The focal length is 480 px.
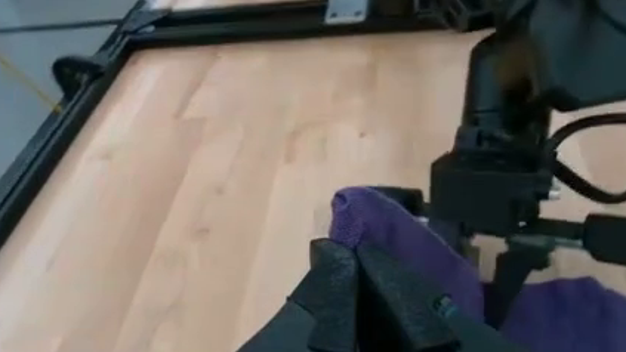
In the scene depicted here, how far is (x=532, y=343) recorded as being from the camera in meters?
0.314

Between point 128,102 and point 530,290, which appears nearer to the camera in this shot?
point 530,290

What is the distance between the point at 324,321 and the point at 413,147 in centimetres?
41.1

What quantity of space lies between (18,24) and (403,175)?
3.273m

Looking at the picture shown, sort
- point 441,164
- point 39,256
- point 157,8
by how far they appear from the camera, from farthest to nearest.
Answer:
point 157,8
point 39,256
point 441,164

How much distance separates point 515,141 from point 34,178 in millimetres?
468

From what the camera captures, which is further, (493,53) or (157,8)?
(157,8)

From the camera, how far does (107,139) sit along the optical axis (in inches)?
21.47

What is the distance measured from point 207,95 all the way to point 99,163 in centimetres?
14.5

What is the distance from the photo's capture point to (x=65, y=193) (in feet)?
1.623

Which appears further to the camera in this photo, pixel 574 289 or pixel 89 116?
pixel 89 116

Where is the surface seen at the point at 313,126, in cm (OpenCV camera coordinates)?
(0.0, -5.2, 50.7)

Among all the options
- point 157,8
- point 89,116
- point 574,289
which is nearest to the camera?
point 574,289

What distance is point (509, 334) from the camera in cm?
31.9

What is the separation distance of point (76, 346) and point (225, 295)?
123 millimetres

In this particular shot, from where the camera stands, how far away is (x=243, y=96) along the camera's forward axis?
56.1cm

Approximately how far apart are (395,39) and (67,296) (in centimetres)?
45.6

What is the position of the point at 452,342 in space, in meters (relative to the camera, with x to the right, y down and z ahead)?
(0.018, 0.022, 0.061)

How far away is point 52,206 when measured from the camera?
0.486 meters

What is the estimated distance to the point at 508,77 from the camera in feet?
0.906

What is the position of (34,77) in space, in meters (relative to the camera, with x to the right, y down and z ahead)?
(-1.439, -0.509, 2.467)

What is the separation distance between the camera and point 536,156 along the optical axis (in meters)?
0.270

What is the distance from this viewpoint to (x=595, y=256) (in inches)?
10.42
